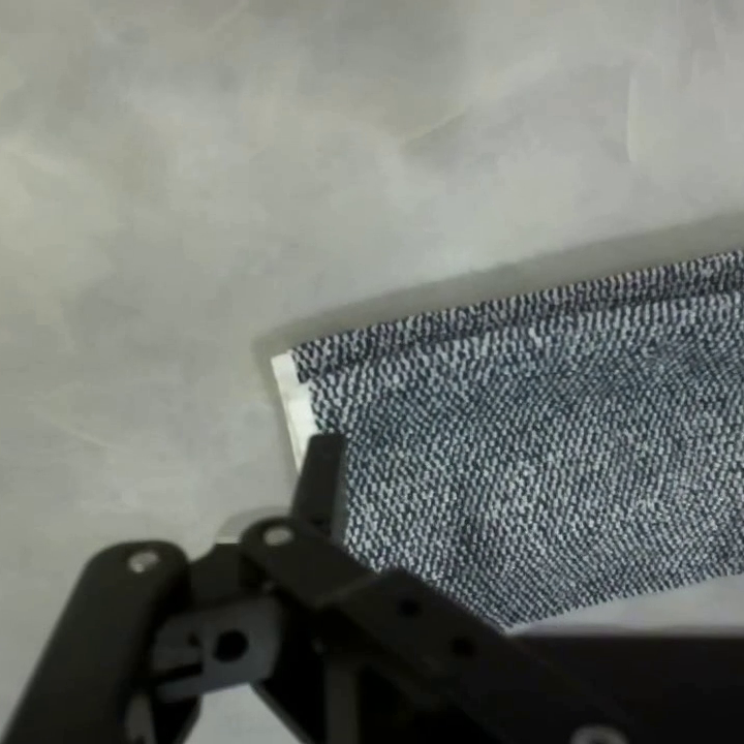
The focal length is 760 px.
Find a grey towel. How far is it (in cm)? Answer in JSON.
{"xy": [559, 414], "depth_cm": 27.1}
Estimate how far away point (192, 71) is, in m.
0.231
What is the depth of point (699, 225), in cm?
27.8
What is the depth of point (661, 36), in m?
0.252
